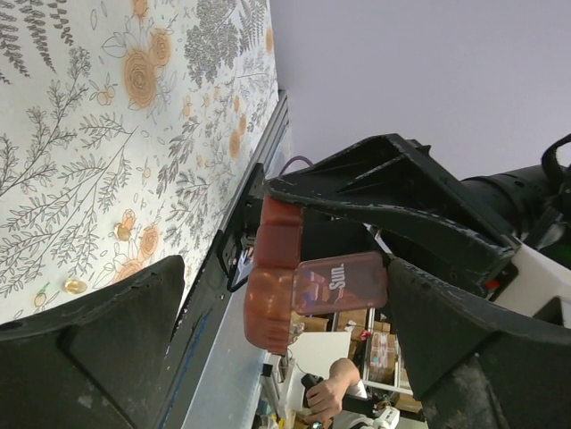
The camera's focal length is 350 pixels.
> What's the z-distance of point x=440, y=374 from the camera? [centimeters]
9.5 centimeters
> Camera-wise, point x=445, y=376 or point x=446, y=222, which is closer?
point x=445, y=376
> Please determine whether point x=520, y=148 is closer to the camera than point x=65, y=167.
no
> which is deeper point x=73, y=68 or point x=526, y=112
point x=526, y=112
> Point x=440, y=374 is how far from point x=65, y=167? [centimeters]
23.7 centimeters
